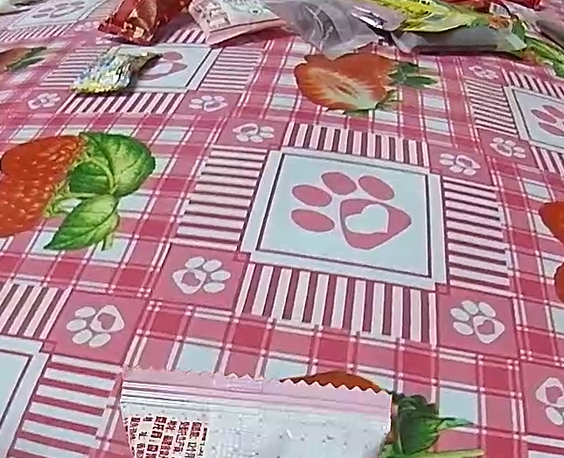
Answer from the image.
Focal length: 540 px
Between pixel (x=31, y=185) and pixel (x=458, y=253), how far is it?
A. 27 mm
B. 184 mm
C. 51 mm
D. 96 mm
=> B
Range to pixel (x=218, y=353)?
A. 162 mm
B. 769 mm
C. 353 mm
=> A
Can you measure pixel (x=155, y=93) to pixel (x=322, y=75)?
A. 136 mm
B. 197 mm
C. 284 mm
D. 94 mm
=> D
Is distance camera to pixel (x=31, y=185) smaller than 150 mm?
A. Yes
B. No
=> B
